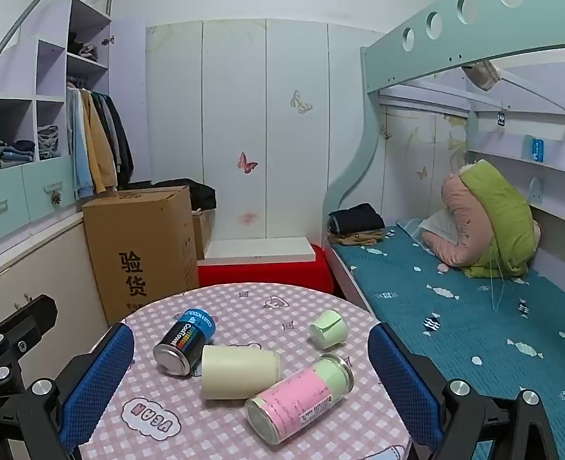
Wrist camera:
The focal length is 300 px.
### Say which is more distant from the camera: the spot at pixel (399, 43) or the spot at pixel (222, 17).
the spot at pixel (222, 17)

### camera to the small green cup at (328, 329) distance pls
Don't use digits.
forty-six centimetres

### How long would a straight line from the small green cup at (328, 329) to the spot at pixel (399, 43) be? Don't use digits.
one hundred thirty-eight centimetres

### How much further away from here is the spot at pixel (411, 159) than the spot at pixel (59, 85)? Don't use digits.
ninety centimetres

